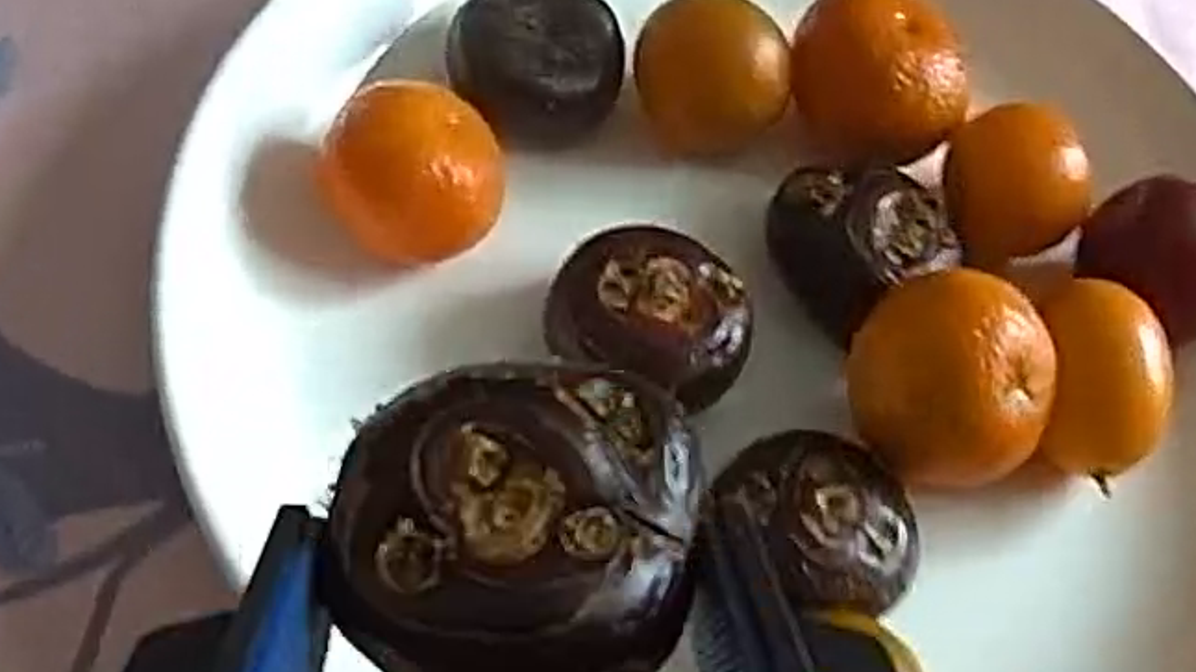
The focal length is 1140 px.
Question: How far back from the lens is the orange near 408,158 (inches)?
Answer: 8.6 in

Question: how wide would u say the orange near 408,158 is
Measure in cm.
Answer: 3.7 cm

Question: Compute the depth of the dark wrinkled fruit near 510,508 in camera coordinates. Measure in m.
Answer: 0.110 m

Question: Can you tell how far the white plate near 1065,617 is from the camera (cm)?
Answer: 20.0 cm

